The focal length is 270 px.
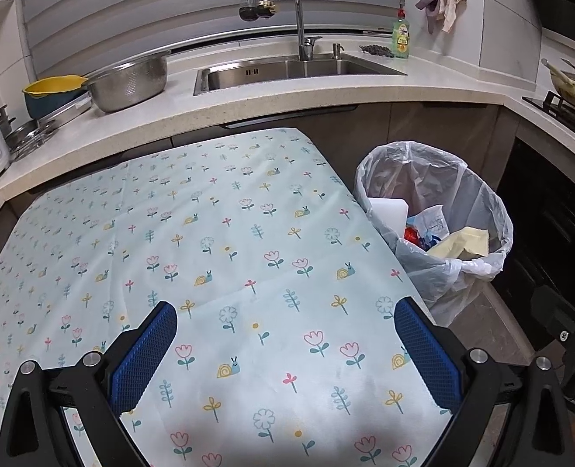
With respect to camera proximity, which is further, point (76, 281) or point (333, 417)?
point (76, 281)

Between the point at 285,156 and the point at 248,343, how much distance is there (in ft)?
0.975

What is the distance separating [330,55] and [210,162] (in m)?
0.780

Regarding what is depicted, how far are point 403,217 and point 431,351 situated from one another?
293 millimetres

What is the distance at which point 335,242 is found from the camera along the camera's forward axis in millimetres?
276

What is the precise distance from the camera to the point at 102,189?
0.404m

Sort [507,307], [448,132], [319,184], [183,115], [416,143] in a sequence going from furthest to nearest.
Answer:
1. [507,307]
2. [448,132]
3. [183,115]
4. [416,143]
5. [319,184]

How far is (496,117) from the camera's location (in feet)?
2.179

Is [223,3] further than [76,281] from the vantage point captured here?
Yes

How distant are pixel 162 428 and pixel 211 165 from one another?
0.371 m

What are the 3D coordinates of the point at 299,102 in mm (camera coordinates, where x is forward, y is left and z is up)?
(488, -26, 260)

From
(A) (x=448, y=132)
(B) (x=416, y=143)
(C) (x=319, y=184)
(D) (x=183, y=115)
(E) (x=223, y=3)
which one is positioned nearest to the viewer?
(C) (x=319, y=184)

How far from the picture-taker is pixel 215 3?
0.704 meters

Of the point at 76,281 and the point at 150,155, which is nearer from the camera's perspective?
the point at 76,281

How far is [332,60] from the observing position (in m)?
0.830

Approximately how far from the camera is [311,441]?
147mm

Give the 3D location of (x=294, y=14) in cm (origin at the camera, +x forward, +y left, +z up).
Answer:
(81.4, -3.3, 87.5)

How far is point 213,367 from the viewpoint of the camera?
19.1 cm

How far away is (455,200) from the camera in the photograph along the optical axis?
403mm

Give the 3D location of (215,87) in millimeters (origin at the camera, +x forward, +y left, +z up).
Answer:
(813, 249, 507)

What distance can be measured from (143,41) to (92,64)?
0.231 meters

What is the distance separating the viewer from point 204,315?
0.225m

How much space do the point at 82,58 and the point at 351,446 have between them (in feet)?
4.258
